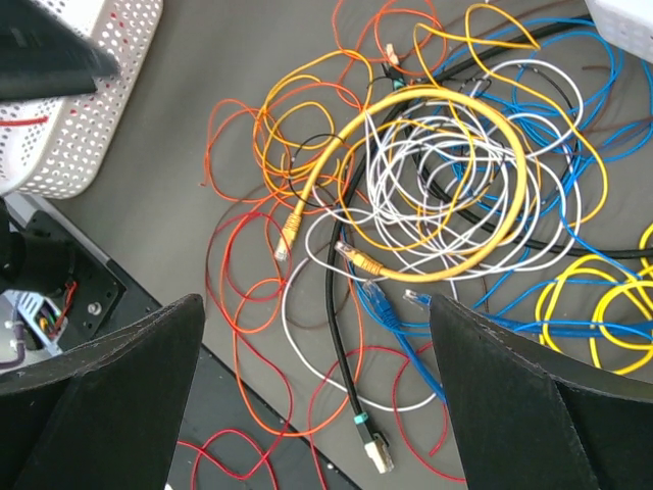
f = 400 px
Is the white basket seen at [51, 158] sitting left or right of the fingertips? Answer in a sentence.
To line up with the white basket seen at [51, 158], the gripper must shift left.
In the direction the fingers point, how far is the white basket seen at [51, 158] ahead of the jaws? Answer in a sentence.
For the fingertips to be even with the white basket seen at [51, 158], the arm must advance 0.270 meters.
